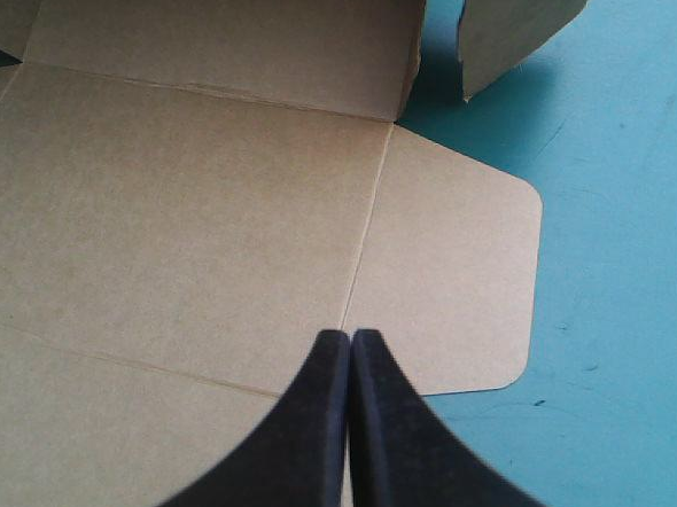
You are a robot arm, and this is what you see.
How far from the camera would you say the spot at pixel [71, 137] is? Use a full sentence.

The spot at pixel [71, 137] sits 14.8 inches from the camera.

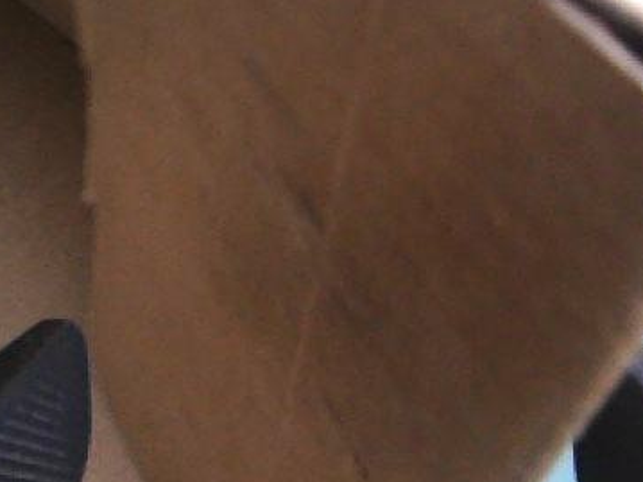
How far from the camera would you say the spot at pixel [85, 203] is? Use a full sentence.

The spot at pixel [85, 203] sits 10.1 inches from the camera.

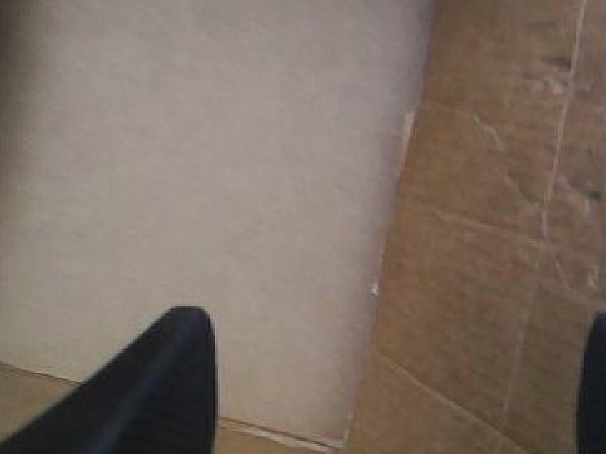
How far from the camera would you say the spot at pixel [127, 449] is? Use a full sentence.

The spot at pixel [127, 449] sits 3.6 inches from the camera.

